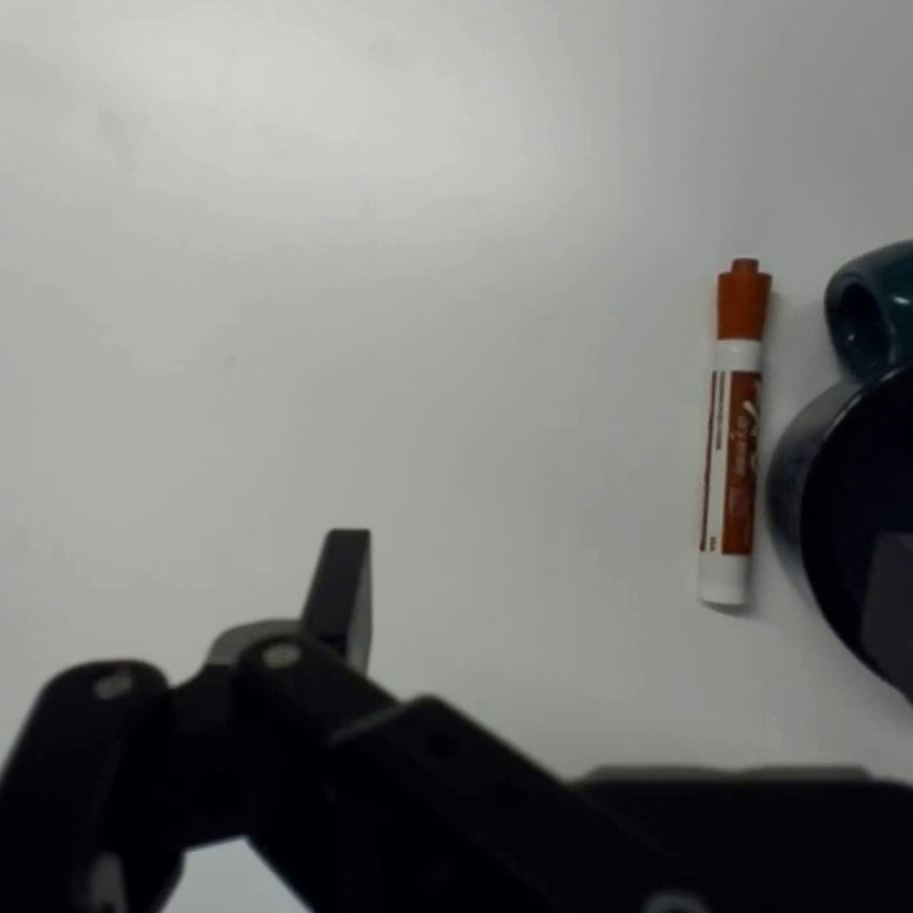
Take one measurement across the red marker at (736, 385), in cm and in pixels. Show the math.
Physical size ≈ 12.4 cm
Edges: (722, 609), (745, 258)
Apparent size = √((745 - 722)² + (609 - 258)²) = 352 px
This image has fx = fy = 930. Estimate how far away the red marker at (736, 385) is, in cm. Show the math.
Depth = focal length · physical size / apparent size = 930 · 12.4 / 352 = 32.8 cm
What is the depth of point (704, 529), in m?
0.332
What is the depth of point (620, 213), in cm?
34.0
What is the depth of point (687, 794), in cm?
9.5
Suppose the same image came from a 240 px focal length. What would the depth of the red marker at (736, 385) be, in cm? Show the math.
Depth = focal length · physical size / apparent size = 240 · 12.4 / 352 = 8.5 cm
